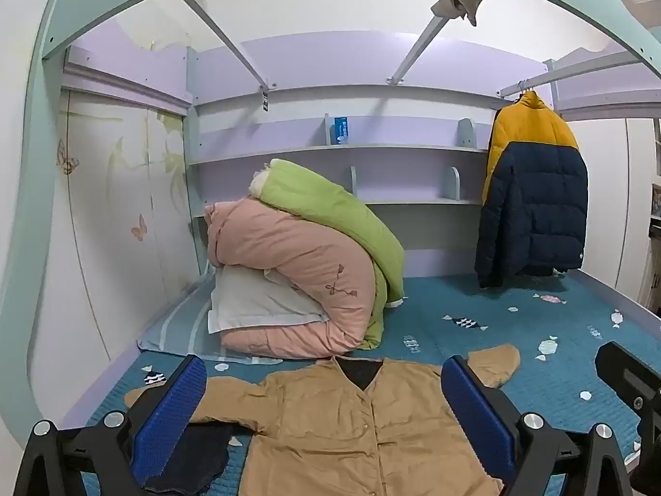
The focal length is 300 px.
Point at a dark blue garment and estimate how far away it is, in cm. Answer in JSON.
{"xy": [189, 465], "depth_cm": 43.1}
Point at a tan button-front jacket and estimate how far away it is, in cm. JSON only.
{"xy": [348, 451], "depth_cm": 50.4}
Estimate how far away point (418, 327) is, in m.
0.99
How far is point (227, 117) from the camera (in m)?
1.20
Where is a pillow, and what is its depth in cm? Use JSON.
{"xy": [257, 302], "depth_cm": 84.5}
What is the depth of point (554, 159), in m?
0.88
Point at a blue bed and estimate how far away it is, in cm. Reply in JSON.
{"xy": [540, 350], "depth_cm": 75.0}
